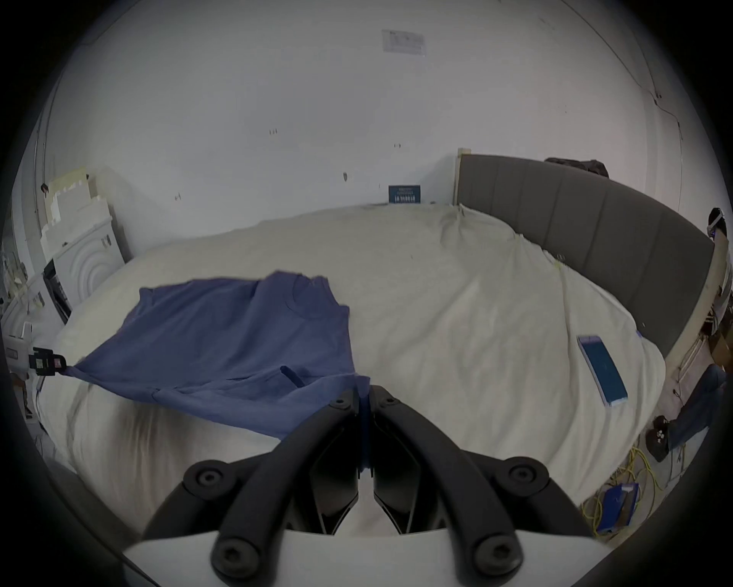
| the spot at pixel <389, 377> depth (from camera) | 10.6 inches |
| farther from camera (the spot at pixel <343, 166> vs the spot at pixel <328, 286>) | the spot at pixel <343, 166> |
| the spot at pixel <374, 370> distance to camera | 11.0 inches |
| far object the spot at pixel <381, 321> vs the spot at pixel <543, 186> | the spot at pixel <543, 186> |
| the spot at pixel <189, 223> z distance from camera | 37.2 inches |
